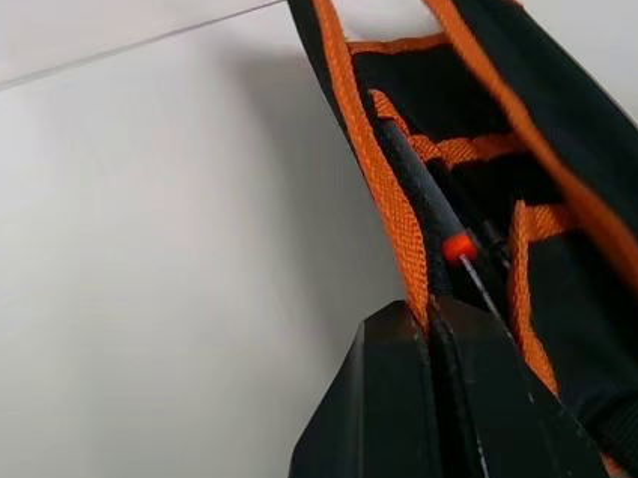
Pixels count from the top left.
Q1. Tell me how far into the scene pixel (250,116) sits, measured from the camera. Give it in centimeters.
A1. Roughly 19.8cm.

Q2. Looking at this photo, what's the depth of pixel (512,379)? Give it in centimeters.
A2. About 6.7cm.

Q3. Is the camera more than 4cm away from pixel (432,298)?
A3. Yes

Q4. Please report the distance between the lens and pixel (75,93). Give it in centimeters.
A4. About 20.5cm from the camera.

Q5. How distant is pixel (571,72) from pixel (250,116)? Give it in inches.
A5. That's roughly 4.1in.

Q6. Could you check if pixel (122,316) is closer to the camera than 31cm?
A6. Yes

